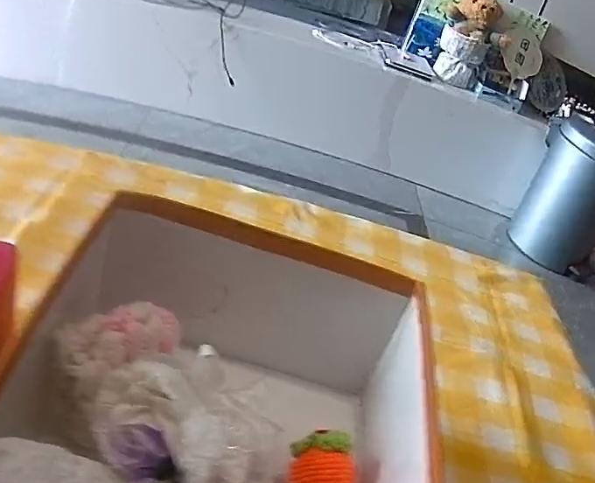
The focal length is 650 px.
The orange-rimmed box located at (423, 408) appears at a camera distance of 341 mm.
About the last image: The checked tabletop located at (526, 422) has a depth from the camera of 529 mm.
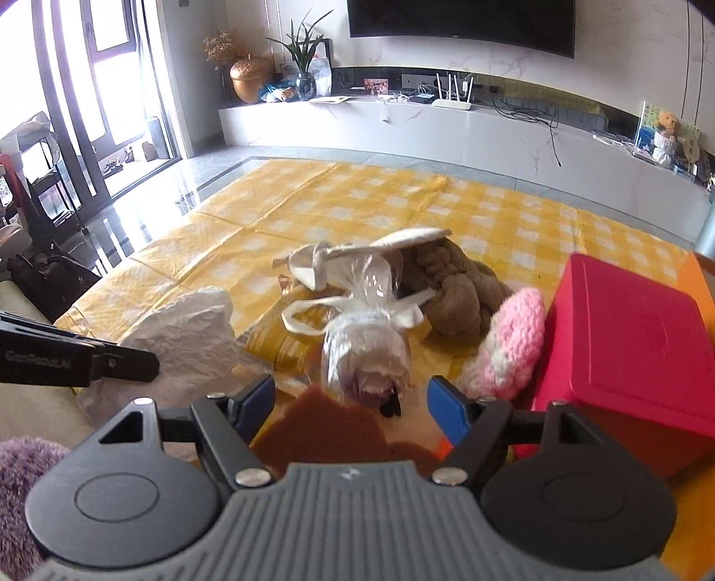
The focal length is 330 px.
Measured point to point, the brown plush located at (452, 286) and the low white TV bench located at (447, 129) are 1540 mm apart.
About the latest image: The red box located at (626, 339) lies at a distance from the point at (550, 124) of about 1667 mm.
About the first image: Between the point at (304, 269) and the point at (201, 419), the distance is 144 mm.
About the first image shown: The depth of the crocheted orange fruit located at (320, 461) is 377 mm.
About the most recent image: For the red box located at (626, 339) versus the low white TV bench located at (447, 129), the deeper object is the low white TV bench.
